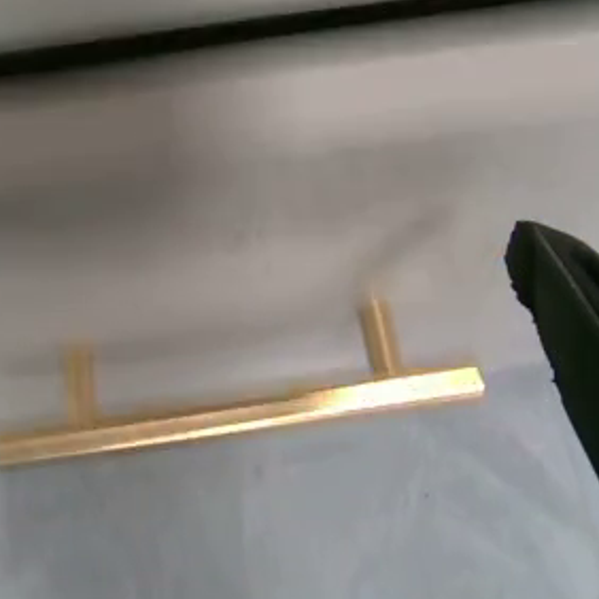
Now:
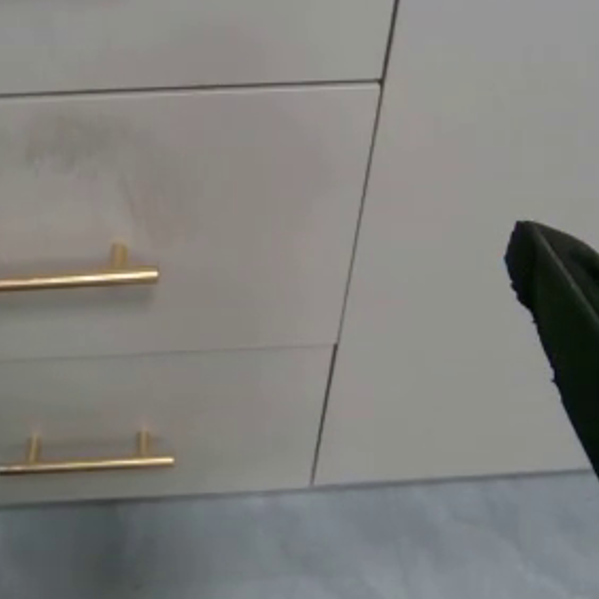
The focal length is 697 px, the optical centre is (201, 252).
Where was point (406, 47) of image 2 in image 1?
out of view
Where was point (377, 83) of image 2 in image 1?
out of view
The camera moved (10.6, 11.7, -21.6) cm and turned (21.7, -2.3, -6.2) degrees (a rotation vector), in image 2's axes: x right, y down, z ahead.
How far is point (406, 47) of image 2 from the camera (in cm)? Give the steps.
Match in image 1: out of view, so can't triangulate
Depth by eye ≈ 39.9 cm
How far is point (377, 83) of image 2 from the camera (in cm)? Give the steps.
Match in image 1: out of view, so can't triangulate
Depth by eye ≈ 41.4 cm
